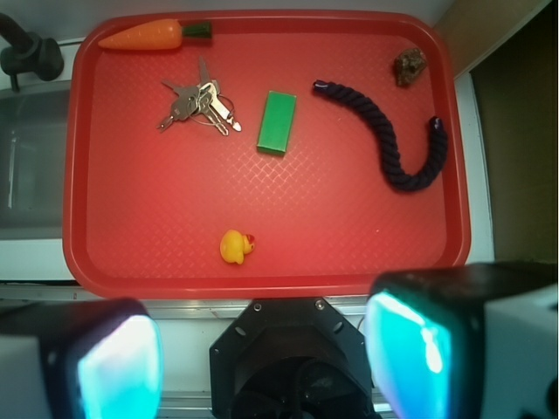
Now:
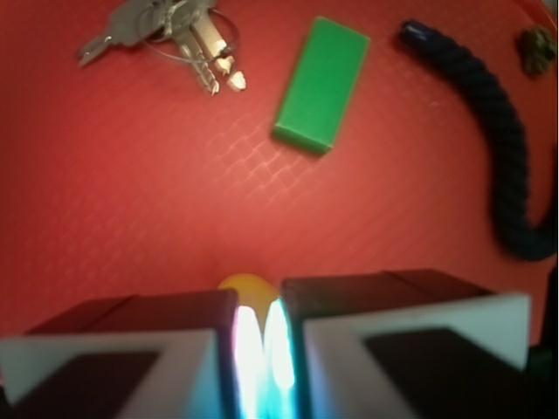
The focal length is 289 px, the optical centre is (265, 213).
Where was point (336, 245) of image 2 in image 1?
[297, 199]
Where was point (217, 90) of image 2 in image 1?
[227, 133]
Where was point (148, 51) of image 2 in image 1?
[192, 120]
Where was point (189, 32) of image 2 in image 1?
[209, 108]
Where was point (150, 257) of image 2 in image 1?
[208, 217]
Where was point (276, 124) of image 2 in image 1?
[257, 145]
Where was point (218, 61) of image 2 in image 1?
[226, 120]
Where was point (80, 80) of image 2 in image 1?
[161, 139]
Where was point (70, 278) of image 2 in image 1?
[170, 233]
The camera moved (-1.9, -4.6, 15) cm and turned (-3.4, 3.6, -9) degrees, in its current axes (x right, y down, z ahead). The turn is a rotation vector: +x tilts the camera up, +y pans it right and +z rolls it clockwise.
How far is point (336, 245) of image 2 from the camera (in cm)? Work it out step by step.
Same point in image 1: (297, 199)
Lens distortion: small
Without the rotation = (297, 199) rotated by (3.4, -3.6, 9) degrees = (282, 186)
Shift in y = 186 - 245 = -59 px
Pixels from centre = 186 - 213 = -27 px
Depth = (focal length * move down - pixels from centre * move ahead) / shift = (289 * (-4.6) - (-27) * 15) / (-59) = (-1329.4 - (-405)) / (-59) = -924.4 / (-59) = 15.7 cm
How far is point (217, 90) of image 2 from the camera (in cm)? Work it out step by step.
Same point in image 1: (227, 133)
Lens distortion: small
Without the rotation = (227, 133) rotated by (3.4, -3.6, 9) degrees = (222, 107)
Shift in y = 107 - 90 = 17 px
Pixels from centre = 107 - 213 = -106 px
Depth = (focal length * move down - pixels from centre * move ahead) / shift = (289 * (-4.6) - (-106) * 15) / 17 = (-1329.4 - (-1590)) / 17 = 260.6 / 17 = 15.3 cm
